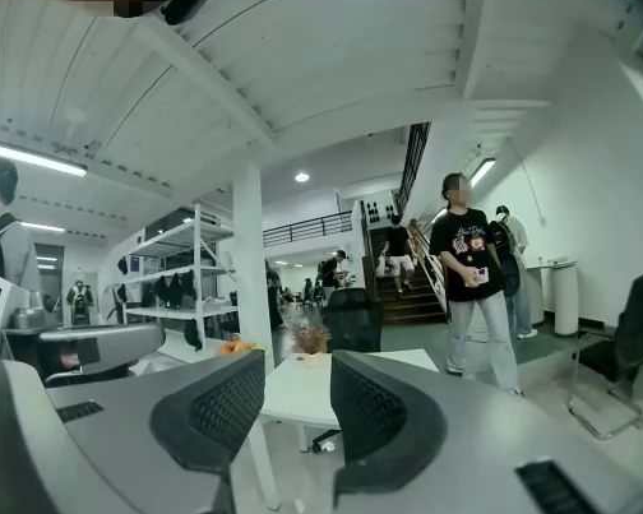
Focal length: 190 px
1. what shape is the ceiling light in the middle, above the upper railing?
small and round
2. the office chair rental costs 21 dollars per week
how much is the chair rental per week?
the chair rental is 21 dollars per week.
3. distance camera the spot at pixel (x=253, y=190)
Approximately 6.4 ft.
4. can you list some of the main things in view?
people, stairs, white shelves, a white table, chairs, a pillar, railings
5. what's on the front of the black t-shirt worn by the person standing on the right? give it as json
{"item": "black t-shirt", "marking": "printed graphic with red and light colors"}
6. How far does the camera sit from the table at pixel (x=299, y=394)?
Approximately 2.3 ft.
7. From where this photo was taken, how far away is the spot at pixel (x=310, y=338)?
Approximately 3.0 ft.
